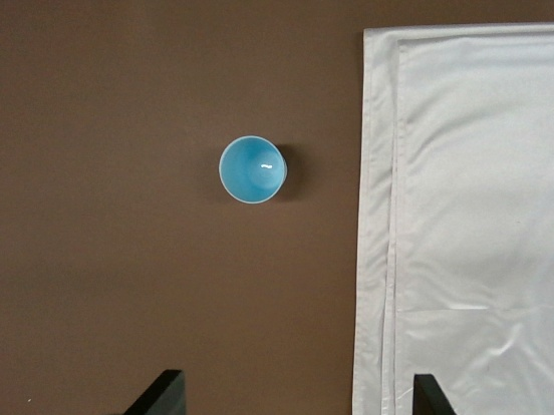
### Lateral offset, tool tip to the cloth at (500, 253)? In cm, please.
Right: 24.8 cm

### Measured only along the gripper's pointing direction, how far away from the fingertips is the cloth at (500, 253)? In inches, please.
14.3 in

